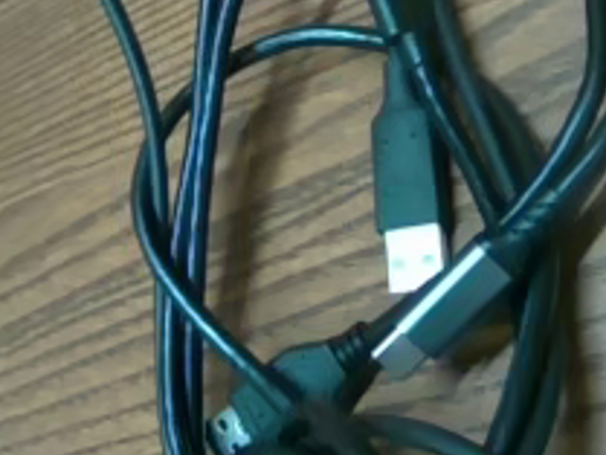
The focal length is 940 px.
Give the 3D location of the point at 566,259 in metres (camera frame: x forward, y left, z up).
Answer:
(0.177, -0.048, -0.006)

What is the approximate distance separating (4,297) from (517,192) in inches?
6.88

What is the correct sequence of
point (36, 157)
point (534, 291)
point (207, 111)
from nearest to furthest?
point (534, 291) → point (207, 111) → point (36, 157)

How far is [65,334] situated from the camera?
0.264m

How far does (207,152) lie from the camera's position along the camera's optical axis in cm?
21.0

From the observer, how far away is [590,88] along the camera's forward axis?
0.554 ft

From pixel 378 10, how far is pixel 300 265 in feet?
0.194

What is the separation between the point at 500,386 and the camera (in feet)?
0.584

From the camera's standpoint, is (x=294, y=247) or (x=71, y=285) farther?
(x=71, y=285)

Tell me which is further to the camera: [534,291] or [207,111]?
[207,111]

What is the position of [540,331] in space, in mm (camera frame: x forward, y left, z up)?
(161, -40, -18)

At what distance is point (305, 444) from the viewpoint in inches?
6.56

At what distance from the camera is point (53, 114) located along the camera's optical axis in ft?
0.970

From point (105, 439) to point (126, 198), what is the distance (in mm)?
66

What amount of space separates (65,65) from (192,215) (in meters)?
0.114

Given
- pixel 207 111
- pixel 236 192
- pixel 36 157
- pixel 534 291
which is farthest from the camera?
pixel 36 157

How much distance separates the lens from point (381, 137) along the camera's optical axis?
0.197 meters

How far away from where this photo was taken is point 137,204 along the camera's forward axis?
211mm

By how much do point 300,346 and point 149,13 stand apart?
0.127 metres

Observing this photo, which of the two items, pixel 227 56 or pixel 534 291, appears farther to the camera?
pixel 227 56

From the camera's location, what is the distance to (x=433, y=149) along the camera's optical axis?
192mm

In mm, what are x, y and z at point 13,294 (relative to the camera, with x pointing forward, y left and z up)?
(285, 90, -21)
